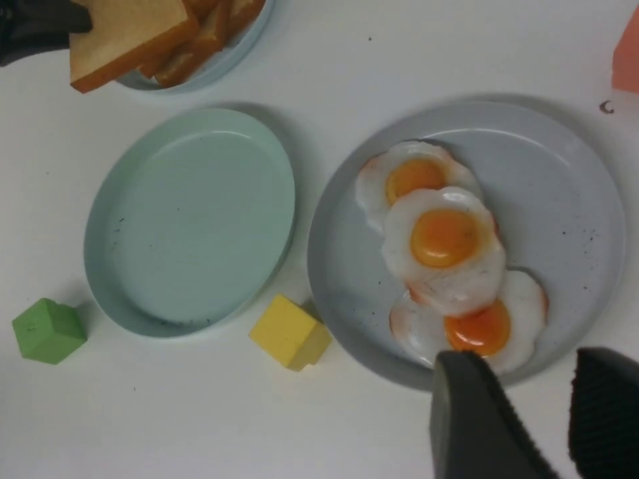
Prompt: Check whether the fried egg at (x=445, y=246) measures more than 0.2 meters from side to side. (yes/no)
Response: no

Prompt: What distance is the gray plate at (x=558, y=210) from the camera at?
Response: 0.359 meters

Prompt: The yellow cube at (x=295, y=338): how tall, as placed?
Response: 0.036 meters

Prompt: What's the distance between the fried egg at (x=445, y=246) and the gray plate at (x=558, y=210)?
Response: 0.070 meters

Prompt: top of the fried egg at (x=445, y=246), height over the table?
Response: 0.025 meters

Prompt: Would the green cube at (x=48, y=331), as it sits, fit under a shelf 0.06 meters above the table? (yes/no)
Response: yes

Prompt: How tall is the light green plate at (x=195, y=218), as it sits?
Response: 0.017 meters

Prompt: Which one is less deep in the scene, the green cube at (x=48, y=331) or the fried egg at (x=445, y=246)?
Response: the fried egg

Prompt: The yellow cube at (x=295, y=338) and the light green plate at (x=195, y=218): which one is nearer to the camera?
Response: the yellow cube

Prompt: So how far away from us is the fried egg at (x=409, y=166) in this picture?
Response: 0.399 meters

